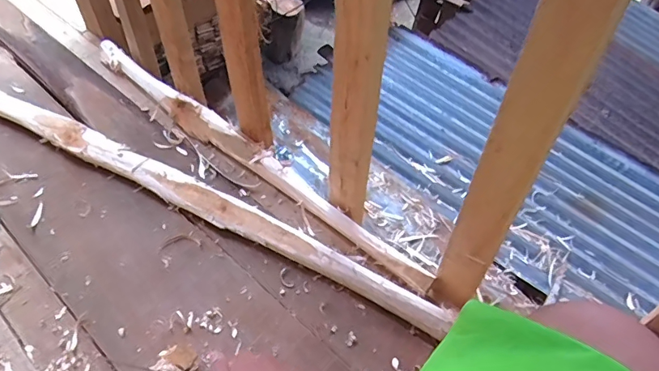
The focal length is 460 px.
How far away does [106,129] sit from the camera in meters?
0.841

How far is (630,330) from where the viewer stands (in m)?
0.426

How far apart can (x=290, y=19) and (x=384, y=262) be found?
1125mm

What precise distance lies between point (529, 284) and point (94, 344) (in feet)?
3.567

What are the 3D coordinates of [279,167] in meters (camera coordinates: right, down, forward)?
(-0.079, -0.029, 0.742)

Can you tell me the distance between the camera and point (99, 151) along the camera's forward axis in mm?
763

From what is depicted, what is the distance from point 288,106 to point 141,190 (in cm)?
85.0

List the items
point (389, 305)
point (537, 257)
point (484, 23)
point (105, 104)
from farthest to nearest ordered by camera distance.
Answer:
1. point (484, 23)
2. point (537, 257)
3. point (105, 104)
4. point (389, 305)

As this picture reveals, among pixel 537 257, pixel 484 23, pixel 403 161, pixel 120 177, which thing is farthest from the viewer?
pixel 484 23

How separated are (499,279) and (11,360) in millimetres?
1060

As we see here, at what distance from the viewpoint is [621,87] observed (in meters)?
1.828

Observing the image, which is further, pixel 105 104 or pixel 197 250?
pixel 105 104

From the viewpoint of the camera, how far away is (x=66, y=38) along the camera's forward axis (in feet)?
3.463

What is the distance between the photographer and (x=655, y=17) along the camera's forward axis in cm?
228.9

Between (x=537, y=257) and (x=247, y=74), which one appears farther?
(x=537, y=257)

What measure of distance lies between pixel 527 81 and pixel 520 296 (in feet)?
3.018

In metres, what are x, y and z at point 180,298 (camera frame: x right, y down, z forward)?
(-0.201, 0.152, 0.626)

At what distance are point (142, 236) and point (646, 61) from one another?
7.116 ft

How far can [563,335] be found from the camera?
16.18 inches

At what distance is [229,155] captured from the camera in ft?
2.621

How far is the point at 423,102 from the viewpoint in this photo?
1.693 meters

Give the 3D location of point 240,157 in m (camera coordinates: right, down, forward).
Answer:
(-0.153, -0.048, 0.792)

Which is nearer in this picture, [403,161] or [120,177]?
[120,177]
